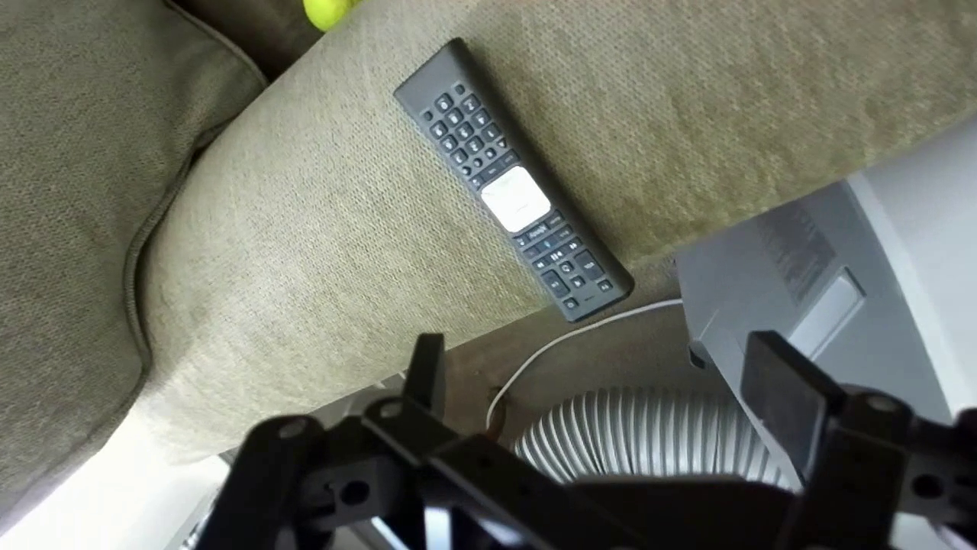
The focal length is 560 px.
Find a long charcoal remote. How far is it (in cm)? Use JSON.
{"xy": [514, 198], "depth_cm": 33.5}
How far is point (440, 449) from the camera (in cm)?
9.5
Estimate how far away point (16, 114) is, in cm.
40.4
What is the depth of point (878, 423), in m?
0.108
